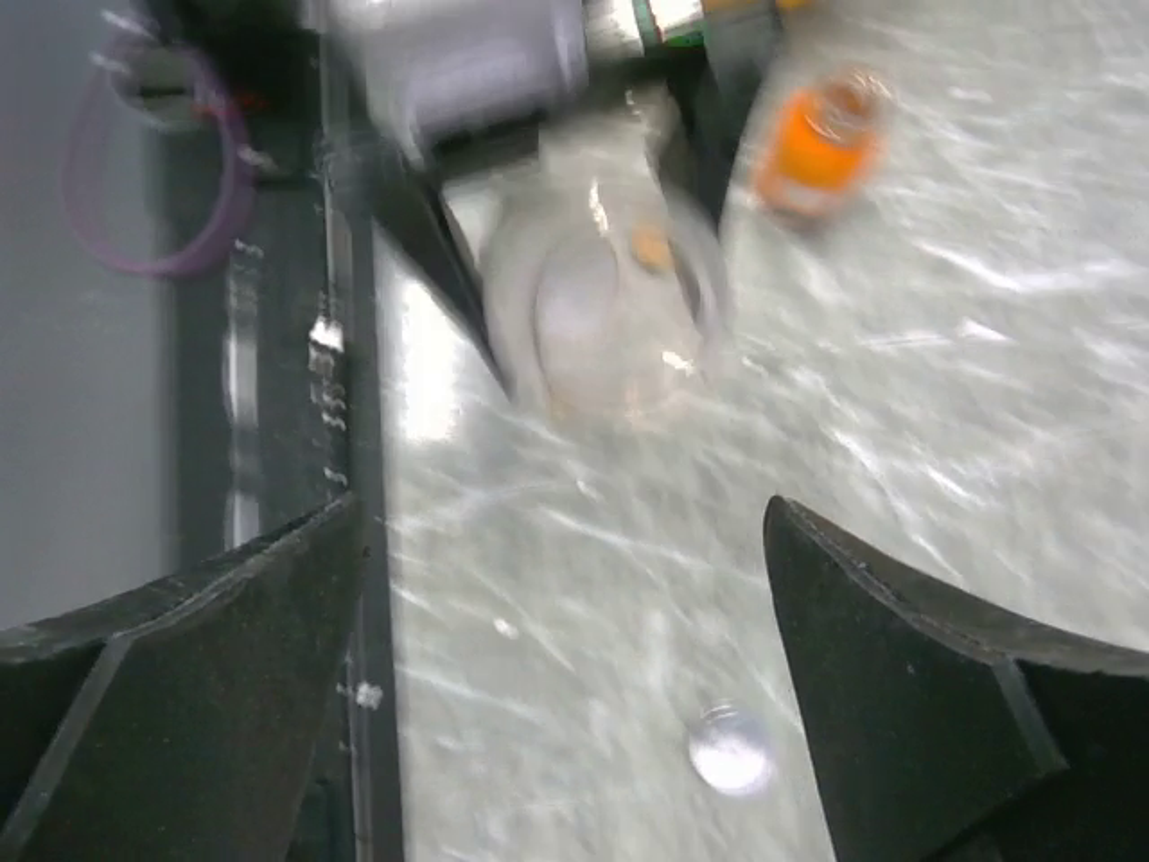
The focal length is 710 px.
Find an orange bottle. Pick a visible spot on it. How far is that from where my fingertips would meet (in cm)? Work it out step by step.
Where the fingertips would meet: pixel (562, 514), depth ≈ 14.9 cm
Orange bottle: pixel (823, 151), depth ≈ 41.5 cm
Ahead = object depth - fingertip depth = 41.5 - 14.9 = 26.6 cm
Right of the fingertips ≈ 14.5 cm
Down from the fingertips ≈ -18.1 cm
Distance = √(ahead² + right² + down²) = √(26.6² + 14.5² + (-18.1)²) = 35.3 cm
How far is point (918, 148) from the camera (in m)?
0.51
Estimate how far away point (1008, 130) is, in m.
0.51
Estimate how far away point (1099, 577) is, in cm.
47.2
